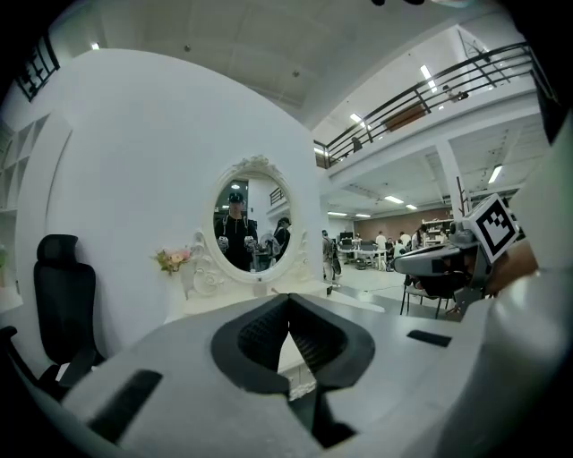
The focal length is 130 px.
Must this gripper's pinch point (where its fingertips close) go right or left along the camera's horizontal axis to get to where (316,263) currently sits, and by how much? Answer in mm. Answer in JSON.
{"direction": "right", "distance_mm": 196}

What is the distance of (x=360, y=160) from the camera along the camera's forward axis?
272.5 centimetres

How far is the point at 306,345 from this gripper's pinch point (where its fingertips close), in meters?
0.045

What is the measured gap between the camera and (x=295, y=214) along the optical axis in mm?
839

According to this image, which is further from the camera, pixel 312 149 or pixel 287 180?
pixel 312 149

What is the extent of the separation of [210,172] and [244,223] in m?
0.327

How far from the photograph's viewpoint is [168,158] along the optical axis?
52.1cm

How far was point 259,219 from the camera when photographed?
76.7 centimetres

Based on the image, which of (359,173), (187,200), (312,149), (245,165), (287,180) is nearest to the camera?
(187,200)

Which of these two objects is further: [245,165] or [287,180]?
[287,180]

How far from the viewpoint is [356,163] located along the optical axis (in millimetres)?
2826

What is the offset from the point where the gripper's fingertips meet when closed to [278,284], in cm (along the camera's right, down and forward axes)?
(-5.1, 26.6, 61.9)

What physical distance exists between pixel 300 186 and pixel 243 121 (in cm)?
58.9

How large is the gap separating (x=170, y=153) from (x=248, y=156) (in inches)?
17.06

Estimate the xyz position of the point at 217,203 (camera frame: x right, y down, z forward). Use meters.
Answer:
(-0.357, -0.129, 0.646)

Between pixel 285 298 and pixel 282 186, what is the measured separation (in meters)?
0.778

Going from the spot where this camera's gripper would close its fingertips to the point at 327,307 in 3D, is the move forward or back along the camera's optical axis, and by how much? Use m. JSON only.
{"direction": "back", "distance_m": 0.031}

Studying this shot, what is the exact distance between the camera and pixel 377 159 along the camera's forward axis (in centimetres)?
235.9

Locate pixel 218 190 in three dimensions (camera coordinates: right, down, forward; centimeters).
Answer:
(-34.2, -19.5, 63.0)

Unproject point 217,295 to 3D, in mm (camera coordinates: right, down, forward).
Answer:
(-342, 333, 585)

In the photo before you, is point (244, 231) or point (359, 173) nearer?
point (244, 231)

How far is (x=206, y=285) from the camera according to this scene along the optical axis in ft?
1.857

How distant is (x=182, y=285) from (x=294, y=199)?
768 millimetres

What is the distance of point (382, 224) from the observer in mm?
5245

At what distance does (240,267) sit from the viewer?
2.238 feet

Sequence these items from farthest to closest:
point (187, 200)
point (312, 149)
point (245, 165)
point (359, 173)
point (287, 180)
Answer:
point (359, 173)
point (312, 149)
point (287, 180)
point (245, 165)
point (187, 200)
